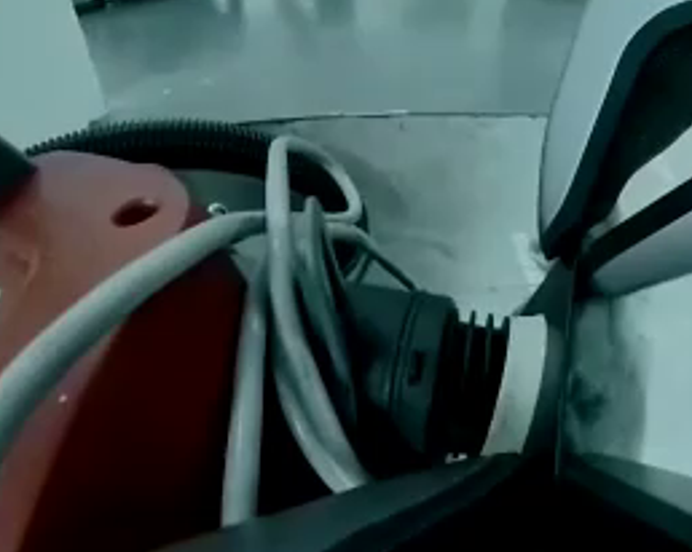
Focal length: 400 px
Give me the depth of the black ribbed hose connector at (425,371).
11.5 centimetres
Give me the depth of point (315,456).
10.5 centimetres
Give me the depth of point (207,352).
10.0 centimetres
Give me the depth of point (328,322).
11.4 centimetres
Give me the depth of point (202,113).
45.8 centimetres
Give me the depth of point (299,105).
44.4 centimetres
